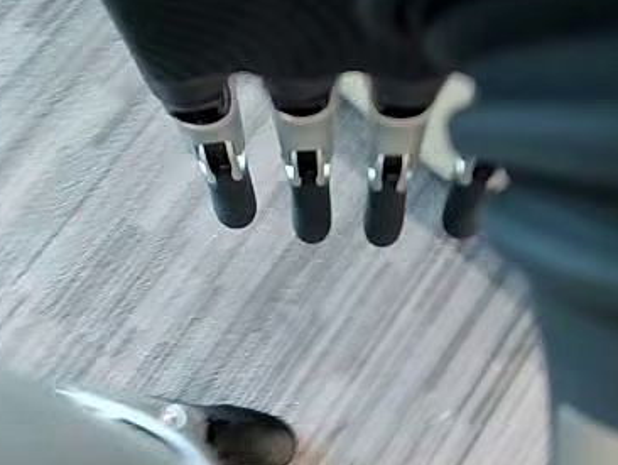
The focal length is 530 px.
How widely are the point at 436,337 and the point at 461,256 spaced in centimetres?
10.6

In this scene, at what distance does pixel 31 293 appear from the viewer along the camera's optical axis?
58.1cm

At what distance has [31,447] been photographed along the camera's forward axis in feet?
0.549

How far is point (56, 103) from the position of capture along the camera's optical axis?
2.015 feet

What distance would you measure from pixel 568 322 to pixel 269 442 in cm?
56.8

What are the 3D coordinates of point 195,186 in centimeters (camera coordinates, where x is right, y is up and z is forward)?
(-11.9, 4.5, 61.3)

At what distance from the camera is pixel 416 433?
598mm

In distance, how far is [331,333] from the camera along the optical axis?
604 millimetres

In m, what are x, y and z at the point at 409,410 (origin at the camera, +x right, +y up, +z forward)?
(0.119, -0.212, 0.601)

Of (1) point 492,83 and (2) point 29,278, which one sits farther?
(2) point 29,278

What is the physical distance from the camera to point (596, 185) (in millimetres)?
38

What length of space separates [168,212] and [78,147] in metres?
0.105

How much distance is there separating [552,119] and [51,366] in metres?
0.618

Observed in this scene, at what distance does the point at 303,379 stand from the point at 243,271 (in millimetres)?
138

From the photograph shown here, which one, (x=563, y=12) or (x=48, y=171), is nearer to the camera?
(x=563, y=12)

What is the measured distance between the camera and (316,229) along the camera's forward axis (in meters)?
0.216

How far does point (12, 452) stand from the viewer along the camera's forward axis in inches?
6.29

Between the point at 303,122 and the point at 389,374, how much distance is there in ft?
1.631

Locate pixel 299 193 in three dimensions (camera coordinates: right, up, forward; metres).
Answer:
(-0.003, 0.013, 0.197)

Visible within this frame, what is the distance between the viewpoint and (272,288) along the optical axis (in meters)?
0.605

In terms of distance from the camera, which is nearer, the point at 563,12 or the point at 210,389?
the point at 563,12
